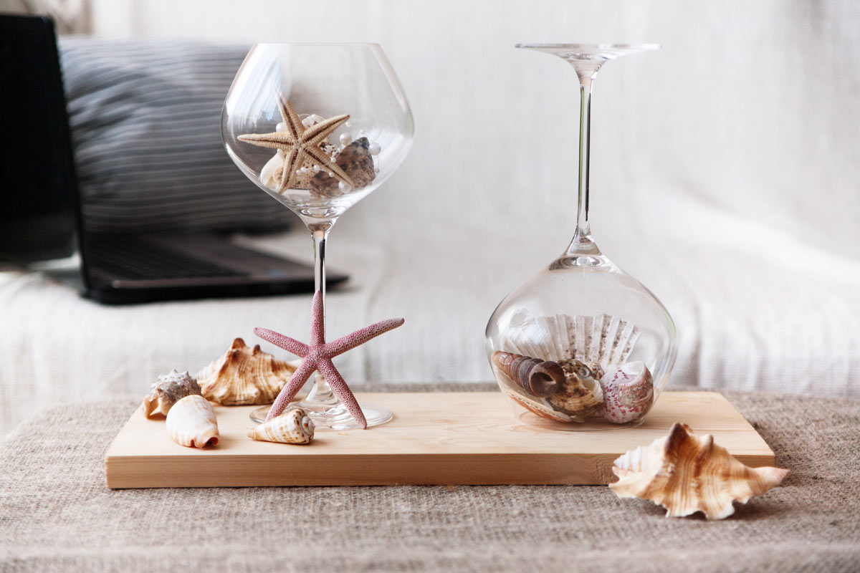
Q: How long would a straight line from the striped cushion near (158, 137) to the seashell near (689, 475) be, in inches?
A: around 33.1 inches
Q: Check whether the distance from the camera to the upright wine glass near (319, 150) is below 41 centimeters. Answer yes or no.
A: no
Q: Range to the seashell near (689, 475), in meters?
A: around 0.735 meters
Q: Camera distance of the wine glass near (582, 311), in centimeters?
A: around 81.9 centimeters
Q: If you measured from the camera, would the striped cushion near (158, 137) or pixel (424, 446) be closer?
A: pixel (424, 446)
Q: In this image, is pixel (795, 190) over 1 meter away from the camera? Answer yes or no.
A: yes
